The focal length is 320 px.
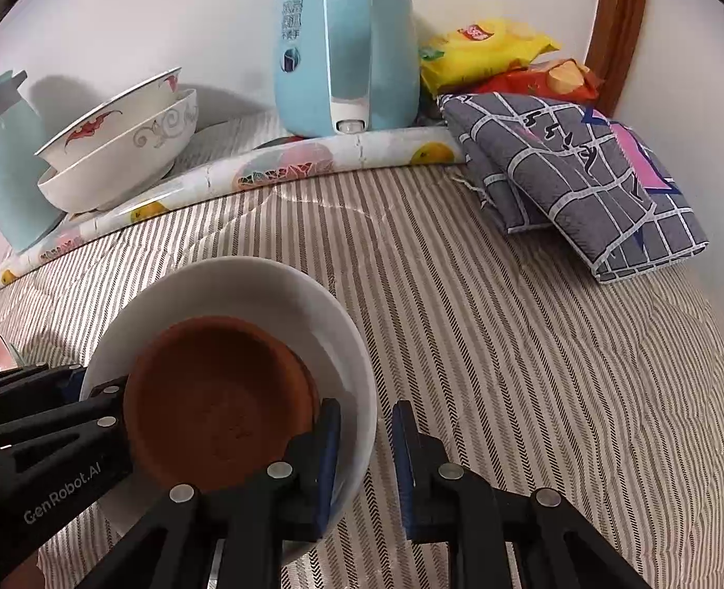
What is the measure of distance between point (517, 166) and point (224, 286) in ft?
0.628

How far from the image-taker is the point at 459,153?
0.248 meters

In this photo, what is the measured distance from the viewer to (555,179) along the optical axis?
0.173 m

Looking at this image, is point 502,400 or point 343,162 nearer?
point 502,400

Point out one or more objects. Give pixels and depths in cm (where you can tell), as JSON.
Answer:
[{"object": "brown clay dish", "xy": [216, 405], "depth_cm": 11.4}, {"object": "light blue kettle", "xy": [345, 50]}, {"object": "folded grey checked cloth", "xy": [579, 180], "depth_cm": 18.8}, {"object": "blue jug", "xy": [7, 165]}, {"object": "white bowl", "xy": [256, 290], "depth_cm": 13.5}]

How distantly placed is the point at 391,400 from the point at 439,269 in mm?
90

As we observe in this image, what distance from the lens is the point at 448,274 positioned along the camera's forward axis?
196mm

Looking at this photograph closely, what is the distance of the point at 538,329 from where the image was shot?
0.571ft

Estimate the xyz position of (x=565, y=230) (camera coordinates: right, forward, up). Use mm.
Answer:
(125, 167, 42)

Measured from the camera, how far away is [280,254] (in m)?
0.207

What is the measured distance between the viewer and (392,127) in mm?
268

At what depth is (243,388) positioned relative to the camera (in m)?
0.121

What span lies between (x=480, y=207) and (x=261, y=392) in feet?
0.679

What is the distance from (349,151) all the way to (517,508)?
0.248 meters

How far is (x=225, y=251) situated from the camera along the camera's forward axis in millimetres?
210

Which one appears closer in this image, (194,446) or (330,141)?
(194,446)

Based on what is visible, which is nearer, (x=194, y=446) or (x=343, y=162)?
(x=194, y=446)

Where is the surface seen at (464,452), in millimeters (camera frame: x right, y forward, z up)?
(50, 136, -75)
